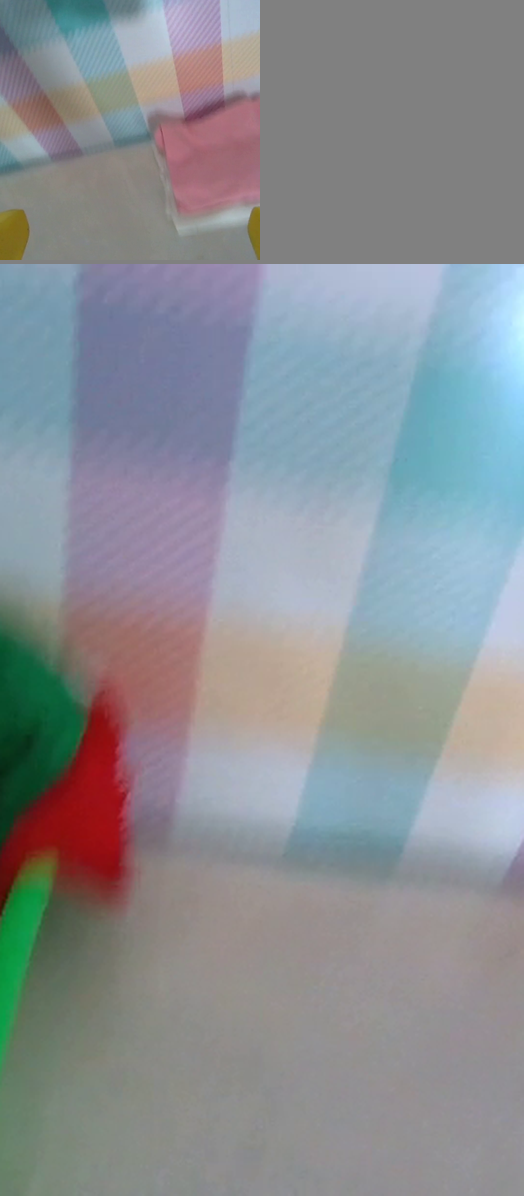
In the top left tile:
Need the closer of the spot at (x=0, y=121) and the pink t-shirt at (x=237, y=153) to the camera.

The pink t-shirt at (x=237, y=153)

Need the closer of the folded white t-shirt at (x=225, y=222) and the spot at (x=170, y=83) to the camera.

The folded white t-shirt at (x=225, y=222)

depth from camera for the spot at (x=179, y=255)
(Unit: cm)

About 33.1 cm

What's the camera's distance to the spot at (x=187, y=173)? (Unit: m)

About 0.381 m

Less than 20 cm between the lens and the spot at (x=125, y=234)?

Nope

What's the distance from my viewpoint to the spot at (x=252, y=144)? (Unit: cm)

About 38.9 cm

